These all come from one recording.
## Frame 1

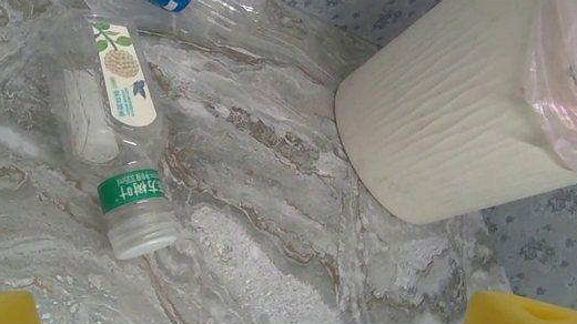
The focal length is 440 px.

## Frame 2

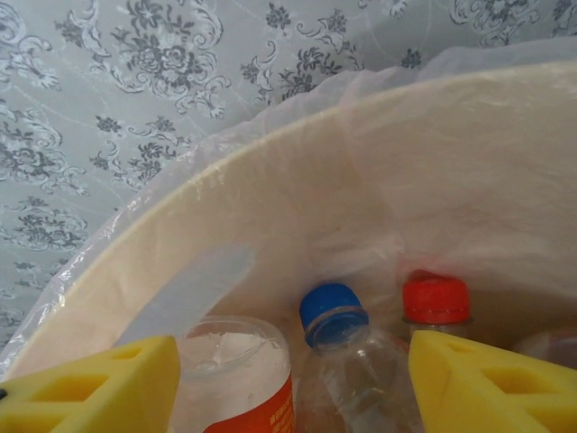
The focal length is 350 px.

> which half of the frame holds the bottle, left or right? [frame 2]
right
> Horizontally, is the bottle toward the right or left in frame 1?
left
